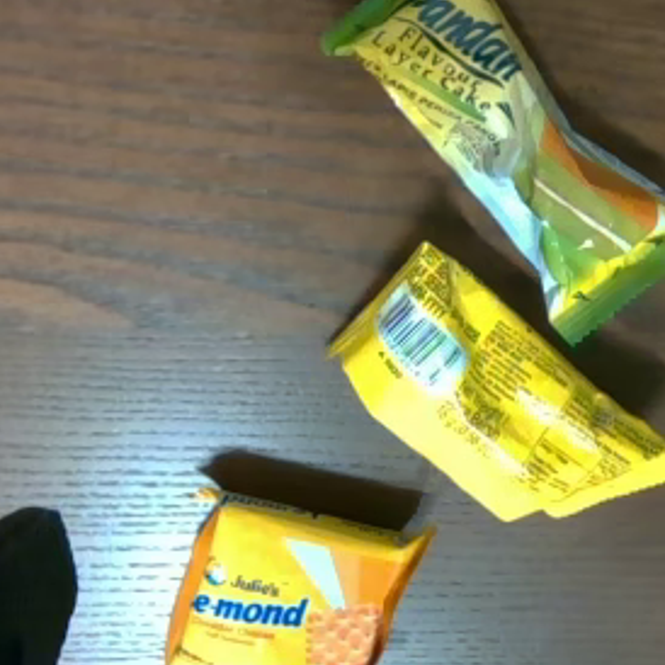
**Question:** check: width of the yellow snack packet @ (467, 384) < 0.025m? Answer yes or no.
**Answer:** No.

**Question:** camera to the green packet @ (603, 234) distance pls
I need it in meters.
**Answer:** 0.227m.

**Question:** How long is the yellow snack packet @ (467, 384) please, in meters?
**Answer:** 0.095m.

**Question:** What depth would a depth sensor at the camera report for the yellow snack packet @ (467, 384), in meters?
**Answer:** 0.228m.

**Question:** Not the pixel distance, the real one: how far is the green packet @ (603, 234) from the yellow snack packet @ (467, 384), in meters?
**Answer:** 0.058m.

